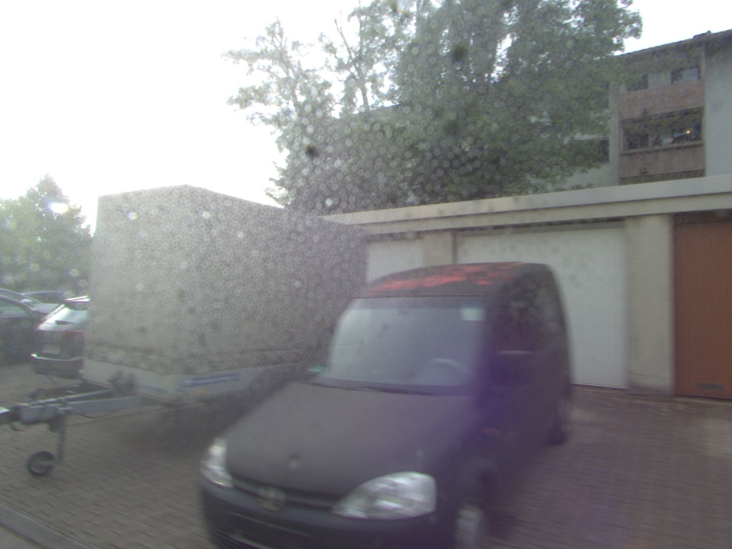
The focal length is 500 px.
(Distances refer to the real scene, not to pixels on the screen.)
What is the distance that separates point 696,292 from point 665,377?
109cm

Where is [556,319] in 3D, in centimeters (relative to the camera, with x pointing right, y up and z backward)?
(185, -42, -487)

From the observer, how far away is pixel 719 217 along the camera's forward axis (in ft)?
20.4

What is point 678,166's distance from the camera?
74.5 ft

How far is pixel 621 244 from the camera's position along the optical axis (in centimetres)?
681

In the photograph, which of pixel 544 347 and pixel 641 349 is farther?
pixel 641 349

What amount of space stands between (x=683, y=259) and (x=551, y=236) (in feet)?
5.46

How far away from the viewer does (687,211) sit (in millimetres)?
6281

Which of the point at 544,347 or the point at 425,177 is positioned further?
the point at 425,177

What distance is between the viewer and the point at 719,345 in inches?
243

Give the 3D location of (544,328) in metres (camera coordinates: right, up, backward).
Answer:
(1.50, -0.44, -4.24)

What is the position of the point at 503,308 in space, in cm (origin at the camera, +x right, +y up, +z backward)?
(101, -24, -368)

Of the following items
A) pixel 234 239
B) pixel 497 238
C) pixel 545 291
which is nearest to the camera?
pixel 545 291

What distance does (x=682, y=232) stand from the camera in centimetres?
643

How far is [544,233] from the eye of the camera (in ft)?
24.2

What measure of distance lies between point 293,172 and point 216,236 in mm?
11983

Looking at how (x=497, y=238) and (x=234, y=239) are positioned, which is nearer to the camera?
(x=234, y=239)

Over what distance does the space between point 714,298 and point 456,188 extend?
1054 centimetres

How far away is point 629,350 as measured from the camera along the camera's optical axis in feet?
21.9

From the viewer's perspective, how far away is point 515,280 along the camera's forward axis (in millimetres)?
4085

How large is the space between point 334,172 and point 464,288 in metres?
14.9

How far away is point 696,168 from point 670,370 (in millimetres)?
20126

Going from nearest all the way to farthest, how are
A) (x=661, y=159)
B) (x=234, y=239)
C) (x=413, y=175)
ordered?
(x=234, y=239) < (x=413, y=175) < (x=661, y=159)
